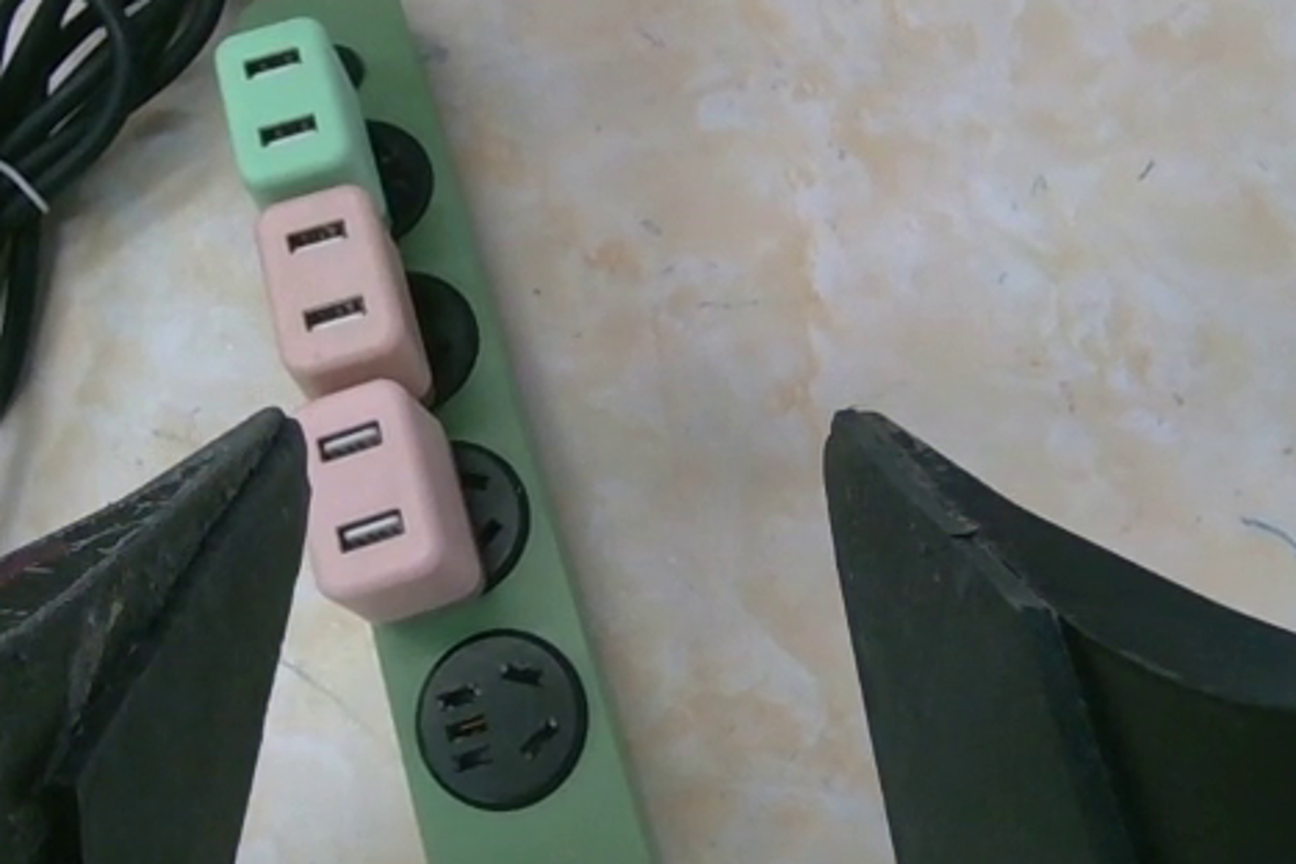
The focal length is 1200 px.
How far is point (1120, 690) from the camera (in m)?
0.07
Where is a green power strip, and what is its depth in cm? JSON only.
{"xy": [494, 677], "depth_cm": 25.7}
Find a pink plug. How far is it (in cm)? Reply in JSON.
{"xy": [330, 256], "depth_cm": 24.6}
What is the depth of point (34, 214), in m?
0.32
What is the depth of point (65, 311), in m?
0.33
